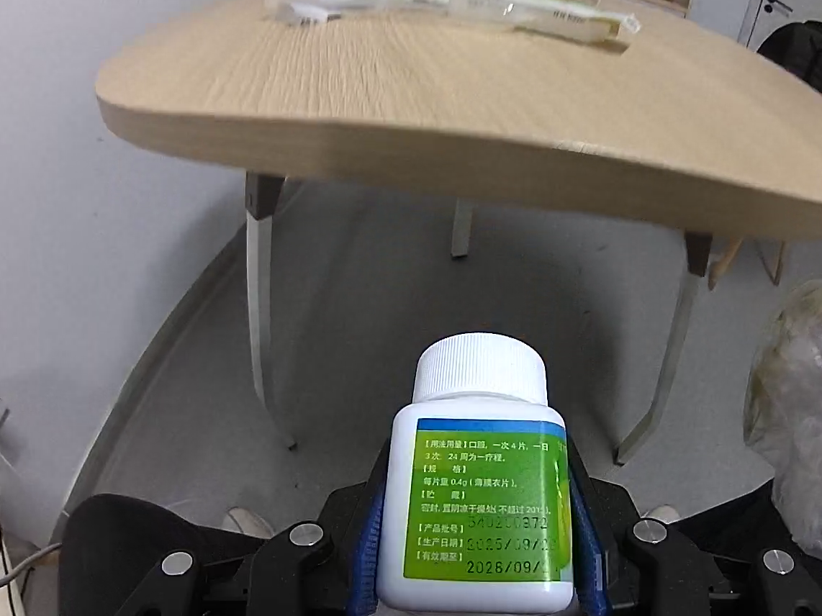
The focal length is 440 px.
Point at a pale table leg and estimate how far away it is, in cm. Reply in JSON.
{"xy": [661, 394], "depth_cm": 63.3}
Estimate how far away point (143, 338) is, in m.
0.789
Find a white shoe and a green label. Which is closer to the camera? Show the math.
White shoe: at (237, 521), depth ≈ 62.9 cm
Green label: at (489, 514), depth ≈ 8.0 cm
Compare the depths: 8.0 < 62.9
Closer: green label
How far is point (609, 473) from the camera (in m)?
0.825
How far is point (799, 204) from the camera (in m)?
0.126
